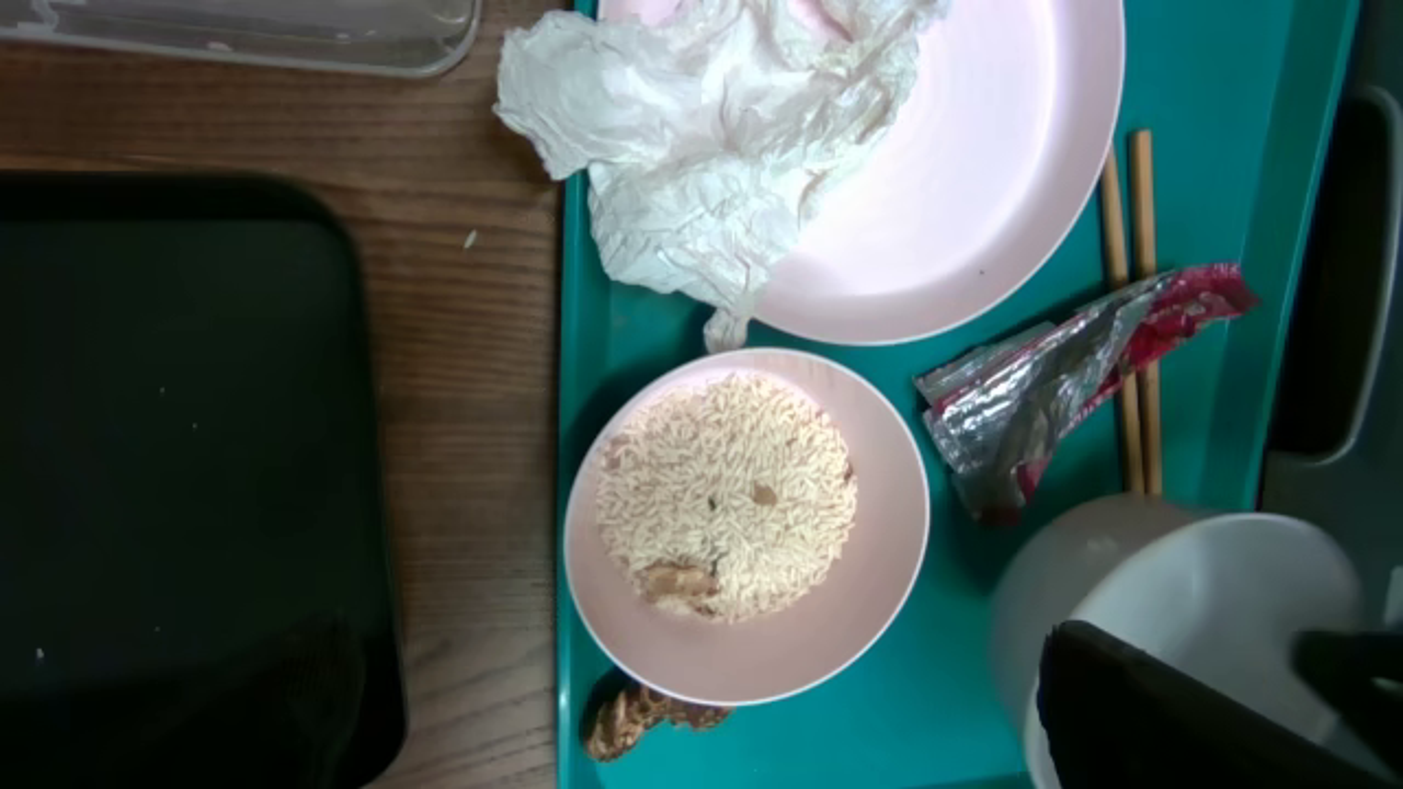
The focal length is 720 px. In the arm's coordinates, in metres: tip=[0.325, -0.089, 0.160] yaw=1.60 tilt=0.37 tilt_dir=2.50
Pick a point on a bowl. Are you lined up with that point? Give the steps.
Bowl: pixel (737, 665)
Where the gripper would land: (599, 429)
Offset right in the picture ≈ 0.046 m
Offset up in the picture ≈ -0.084 m
Picture right, in the arm's axes = (cos(yaw), sin(yaw)) = (cos(1.60), sin(1.60)) = (-0.029, 1.000)
Picture up, in the arm's axes = (-sin(yaw), cos(yaw)) = (-1.000, -0.029)
Move = offset right * picture right + offset up * picture up = 0.046 * (-0.029, 1.000) + (-0.084) * (-1.000, -0.029) = (0.083, 0.048) m
New position = tip + move = (0.325, -0.089) + (0.083, 0.048) = (0.408, -0.041) m
Distance to move = sqrt(0.083^2 + 0.048^2) = 0.096 m
Lined up (within 0.02 m)? 0.096 >= 0.02, so no
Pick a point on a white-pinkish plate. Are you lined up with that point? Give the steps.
White-pinkish plate: pixel (932, 233)
Where the gripper would land: (599, 429)
Offset right in the picture ≈ 0.125 m
Offset up in the picture ≈ 0.065 m
Picture right, in the arm's axes = (cos(yaw), sin(yaw)) = (cos(1.60), sin(1.60)) = (-0.029, 1.000)
Picture up, in the arm's axes = (-sin(yaw), cos(yaw)) = (-1.000, -0.029)
Move = offset right * picture right + offset up * picture up = 0.125 * (-0.029, 1.000) + 0.065 * (-1.000, -0.029) = (-0.069, 0.123) m
New position = tip + move = (0.325, -0.089) + (-0.069, 0.123) = (0.256, 0.034) m
Distance to move = sqrt((-0.069)^2 + 0.123^2) = 0.141 m
Lined up (within 0.02 m)? 0.141 >= 0.02, so no
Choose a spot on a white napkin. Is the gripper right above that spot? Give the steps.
White napkin: pixel (717, 110)
Where the gripper would land: (599, 429)
Offset right in the picture ≈ 0.040 m
Offset up in the picture ≈ 0.102 m
Picture right, in the arm's axes = (cos(yaw), sin(yaw)) = (cos(1.60), sin(1.60)) = (-0.029, 1.000)
Picture up, in the arm's axes = (-sin(yaw), cos(yaw)) = (-1.000, -0.029)
Move = offset right * picture right + offset up * picture up = 0.040 * (-0.029, 1.000) + 0.102 * (-1.000, -0.029) = (-0.103, 0.037) m
New position = tip + move = (0.325, -0.089) + (-0.103, 0.037) = (0.222, -0.052) m
Distance to move = sqrt((-0.103)^2 + 0.037^2) = 0.109 m
Lined up (within 0.02 m)? 0.109 >= 0.02, so no
